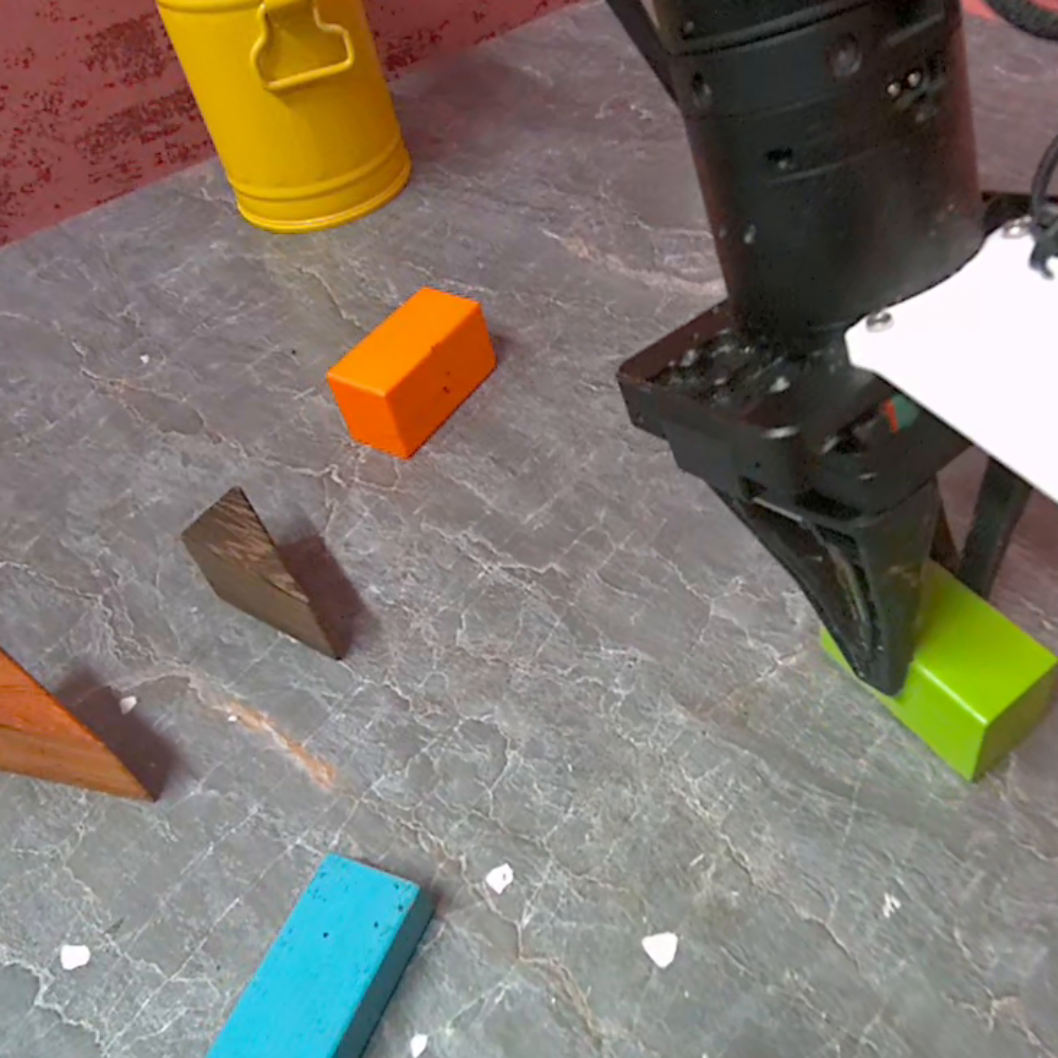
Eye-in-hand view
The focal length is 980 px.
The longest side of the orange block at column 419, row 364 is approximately sixty-seven millimetres.
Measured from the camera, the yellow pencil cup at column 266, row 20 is four hundred twenty millimetres away.
